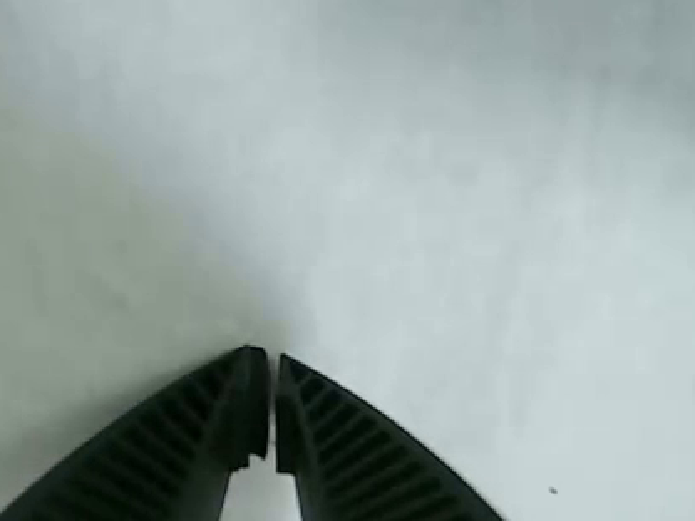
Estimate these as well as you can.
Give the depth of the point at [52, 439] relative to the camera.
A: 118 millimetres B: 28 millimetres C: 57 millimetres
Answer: A
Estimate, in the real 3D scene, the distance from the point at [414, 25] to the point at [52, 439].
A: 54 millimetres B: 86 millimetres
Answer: B
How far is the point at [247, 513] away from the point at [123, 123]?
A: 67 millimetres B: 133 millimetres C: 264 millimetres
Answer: A
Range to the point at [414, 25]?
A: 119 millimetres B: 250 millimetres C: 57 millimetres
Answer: A
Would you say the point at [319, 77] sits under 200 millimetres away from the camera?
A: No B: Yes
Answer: B
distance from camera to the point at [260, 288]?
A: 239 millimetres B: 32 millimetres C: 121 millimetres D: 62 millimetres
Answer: C
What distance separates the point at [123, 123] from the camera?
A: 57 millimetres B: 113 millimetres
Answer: B
